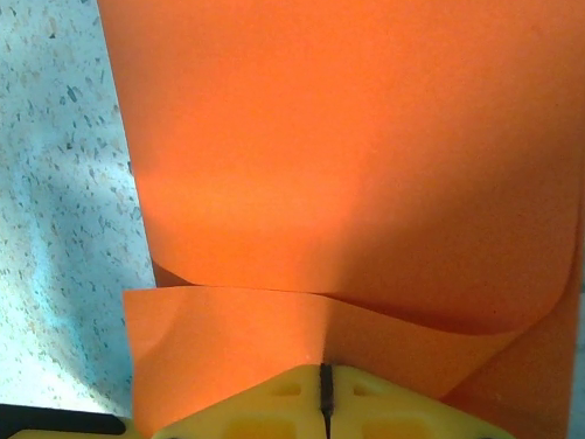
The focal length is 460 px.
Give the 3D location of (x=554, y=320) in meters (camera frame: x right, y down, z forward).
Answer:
(0.037, 0.014, 0.063)

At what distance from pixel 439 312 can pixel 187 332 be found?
7.1 cm

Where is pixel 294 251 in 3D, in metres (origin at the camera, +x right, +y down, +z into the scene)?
(0.001, 0.006, 0.091)

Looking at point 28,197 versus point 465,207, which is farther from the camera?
point 28,197

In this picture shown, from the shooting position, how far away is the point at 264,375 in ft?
0.347

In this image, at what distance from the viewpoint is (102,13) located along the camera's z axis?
11.0cm

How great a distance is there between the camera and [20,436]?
120mm

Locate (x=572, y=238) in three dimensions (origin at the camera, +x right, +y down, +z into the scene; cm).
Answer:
(3.7, 0.3, 5.8)

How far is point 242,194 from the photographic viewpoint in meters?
0.097

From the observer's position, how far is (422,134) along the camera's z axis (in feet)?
0.224

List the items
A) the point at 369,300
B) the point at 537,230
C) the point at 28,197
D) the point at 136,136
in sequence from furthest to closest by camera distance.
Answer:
the point at 28,197 → the point at 136,136 → the point at 369,300 → the point at 537,230

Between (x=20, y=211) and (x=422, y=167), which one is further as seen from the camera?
(x=20, y=211)

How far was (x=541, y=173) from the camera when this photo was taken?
59 millimetres

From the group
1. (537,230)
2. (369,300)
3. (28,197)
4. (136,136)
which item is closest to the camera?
(537,230)

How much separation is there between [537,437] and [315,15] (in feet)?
0.249

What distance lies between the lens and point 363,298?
0.083m

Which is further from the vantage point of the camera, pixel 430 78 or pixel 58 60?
pixel 58 60

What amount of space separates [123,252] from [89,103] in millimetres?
42

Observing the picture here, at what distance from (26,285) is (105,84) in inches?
4.43

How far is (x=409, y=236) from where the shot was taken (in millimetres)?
74

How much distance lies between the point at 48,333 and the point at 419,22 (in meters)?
0.185

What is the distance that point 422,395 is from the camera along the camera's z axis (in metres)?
0.076

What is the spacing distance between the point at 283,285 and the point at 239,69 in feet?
0.144
